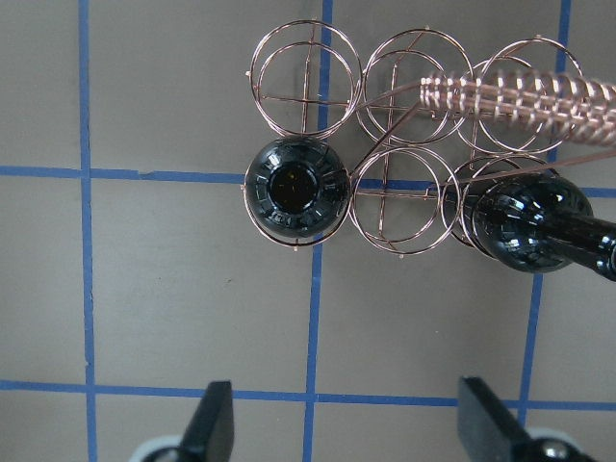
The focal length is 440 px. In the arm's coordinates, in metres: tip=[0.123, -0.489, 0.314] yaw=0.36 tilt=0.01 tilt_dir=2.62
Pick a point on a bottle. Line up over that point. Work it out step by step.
Bottle: pixel (531, 220)
Spot straight below the gripper: (325, 261)
Offset right in the picture ≈ 0.131 m
Offset up in the picture ≈ 0.052 m
Picture right, in the arm's axes = (cos(yaw), sin(yaw)) = (cos(0.36), sin(0.36)) = (0.936, 0.352)
Picture up, in the arm's axes = (-sin(yaw), cos(yaw)) = (-0.352, 0.936)
Move = offset right × picture right + offset up × picture up = 0.131 × (0.936, 0.352) + 0.052 × (-0.352, 0.936) = (0.104, 0.095) m
Goal = tip + move = (0.123, -0.489) + (0.104, 0.095) = (0.227, -0.394) m
Distance to move = √(0.104² + 0.095²) = 0.141 m
Lined up already (within 0.02 m)? 0.141 ≥ 0.02, so no
